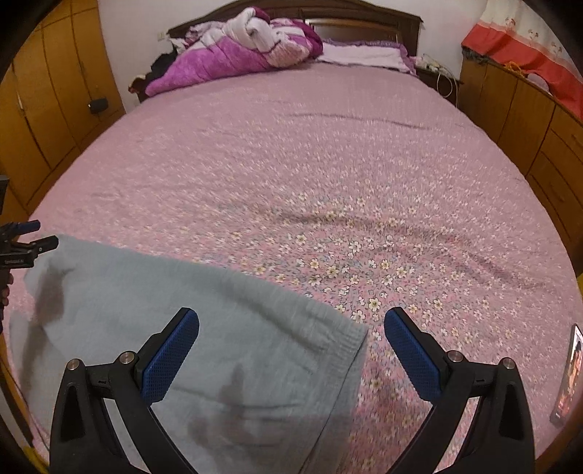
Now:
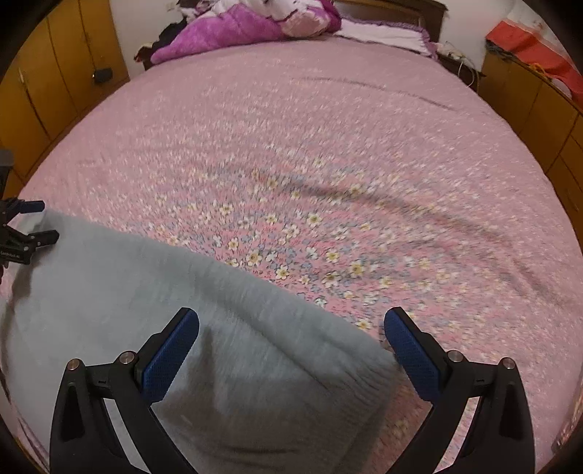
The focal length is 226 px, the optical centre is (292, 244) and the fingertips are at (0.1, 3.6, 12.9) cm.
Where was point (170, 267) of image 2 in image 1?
[197, 278]
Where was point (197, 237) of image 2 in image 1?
[216, 257]
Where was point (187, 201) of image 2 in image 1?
[204, 230]
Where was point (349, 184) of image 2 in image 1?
[326, 211]
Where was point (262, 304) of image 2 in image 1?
[269, 297]
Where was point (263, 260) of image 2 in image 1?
[266, 270]
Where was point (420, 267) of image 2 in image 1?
[381, 267]
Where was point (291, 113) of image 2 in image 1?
[280, 152]
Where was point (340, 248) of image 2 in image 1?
[319, 258]
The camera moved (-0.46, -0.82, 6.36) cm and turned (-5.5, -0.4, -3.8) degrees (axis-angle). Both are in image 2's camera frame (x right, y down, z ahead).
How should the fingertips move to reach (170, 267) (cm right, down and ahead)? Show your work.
Same point in image 1: (197, 278)
Lens distortion: too large to triangulate
Depth by eye ≈ 13.8 cm
Right of the camera ≈ -8.4 cm
Down from the camera ≈ 1.5 cm
Offset = (right, down, depth) - fingertips = (-8.4, 1.5, 13.8) - (0.1, 3.6, 12.9) = (-8.5, -2.1, 0.9) cm
If I closed now, would that point be between the fingertips? no
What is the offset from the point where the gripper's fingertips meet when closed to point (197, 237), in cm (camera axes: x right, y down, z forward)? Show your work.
Same point in image 1: (216, 257)
Lens distortion: too large to triangulate
Depth by eye ≈ 16.0 cm
Right of the camera ≈ -7.2 cm
Down from the camera ≈ -0.6 cm
Offset = (right, down, depth) - fingertips = (-7.2, -0.6, 16.0) - (0.1, 3.6, 12.9) = (-7.3, -4.2, 3.1) cm
If I closed now, would that point be between the fingertips? no
